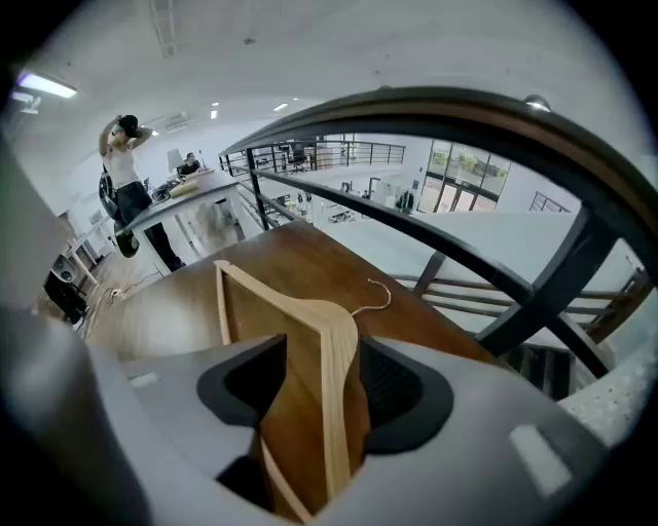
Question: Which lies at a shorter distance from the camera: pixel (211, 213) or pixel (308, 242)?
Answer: pixel (308, 242)

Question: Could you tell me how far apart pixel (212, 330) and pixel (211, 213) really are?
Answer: about 318.0 centimeters

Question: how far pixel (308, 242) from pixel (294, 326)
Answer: about 19.5 centimeters

